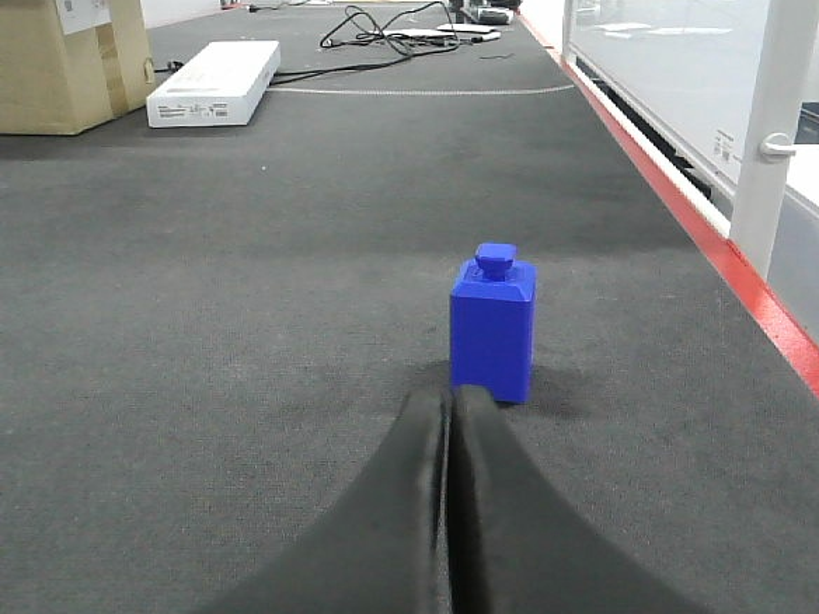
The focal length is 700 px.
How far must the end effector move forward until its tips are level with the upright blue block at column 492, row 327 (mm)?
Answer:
250
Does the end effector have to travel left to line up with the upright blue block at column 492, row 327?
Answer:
no
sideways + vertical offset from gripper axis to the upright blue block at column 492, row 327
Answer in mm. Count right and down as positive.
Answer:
28, 102
